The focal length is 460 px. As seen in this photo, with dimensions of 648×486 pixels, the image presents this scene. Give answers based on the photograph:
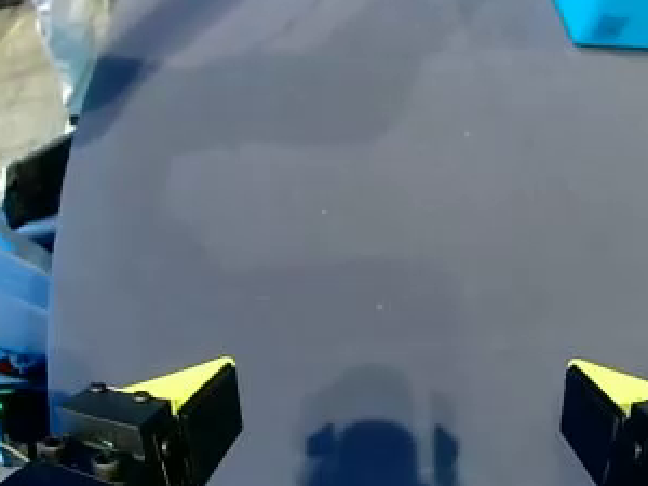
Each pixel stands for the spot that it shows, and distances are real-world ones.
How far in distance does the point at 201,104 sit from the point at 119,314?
0.815 ft

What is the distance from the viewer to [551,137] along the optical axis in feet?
1.437

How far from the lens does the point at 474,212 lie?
0.421 m

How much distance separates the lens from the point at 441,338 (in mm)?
389

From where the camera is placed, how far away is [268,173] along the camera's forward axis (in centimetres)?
45.9

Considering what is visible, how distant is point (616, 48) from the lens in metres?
0.469

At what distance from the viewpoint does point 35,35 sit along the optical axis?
172.3 centimetres

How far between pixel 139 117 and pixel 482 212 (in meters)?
0.405

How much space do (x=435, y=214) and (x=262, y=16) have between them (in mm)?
345

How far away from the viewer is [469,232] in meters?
0.416

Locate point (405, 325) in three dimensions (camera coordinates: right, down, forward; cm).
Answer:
(7.1, 7.4, 39.7)

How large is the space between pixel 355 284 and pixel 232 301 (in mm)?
117

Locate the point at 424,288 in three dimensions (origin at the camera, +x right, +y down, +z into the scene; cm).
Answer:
(9.0, 4.2, 40.5)

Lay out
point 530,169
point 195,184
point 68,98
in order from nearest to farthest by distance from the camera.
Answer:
1. point 530,169
2. point 195,184
3. point 68,98

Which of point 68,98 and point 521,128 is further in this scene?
point 68,98

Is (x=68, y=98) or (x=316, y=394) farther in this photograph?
(x=68, y=98)

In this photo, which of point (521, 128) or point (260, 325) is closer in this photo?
point (260, 325)

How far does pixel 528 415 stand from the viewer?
35.6 cm

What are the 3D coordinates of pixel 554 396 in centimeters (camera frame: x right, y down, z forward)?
(20.1, 14.4, 35.7)

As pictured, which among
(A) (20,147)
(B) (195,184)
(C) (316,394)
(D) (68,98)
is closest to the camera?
(C) (316,394)

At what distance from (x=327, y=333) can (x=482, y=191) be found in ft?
0.672

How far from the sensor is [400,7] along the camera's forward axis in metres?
0.517

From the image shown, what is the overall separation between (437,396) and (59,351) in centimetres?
38.7
